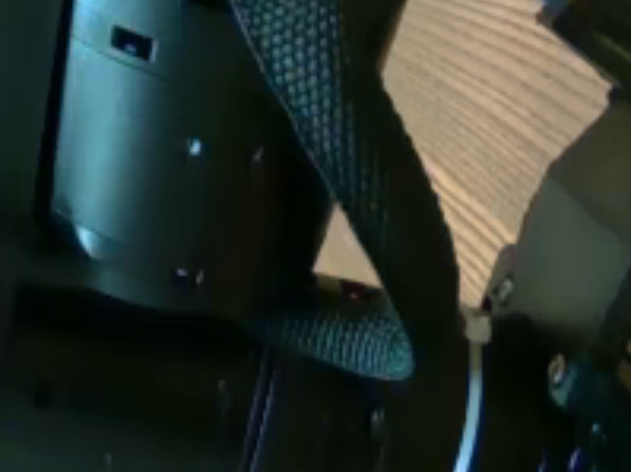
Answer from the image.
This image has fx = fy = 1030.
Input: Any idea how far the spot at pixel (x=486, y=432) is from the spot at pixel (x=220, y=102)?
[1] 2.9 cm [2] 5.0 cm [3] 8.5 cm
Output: 3
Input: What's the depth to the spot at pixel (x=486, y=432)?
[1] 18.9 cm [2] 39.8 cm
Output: 1
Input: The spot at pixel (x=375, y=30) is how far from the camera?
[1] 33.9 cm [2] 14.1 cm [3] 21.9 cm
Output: 2
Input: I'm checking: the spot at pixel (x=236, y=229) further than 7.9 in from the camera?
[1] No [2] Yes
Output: 1
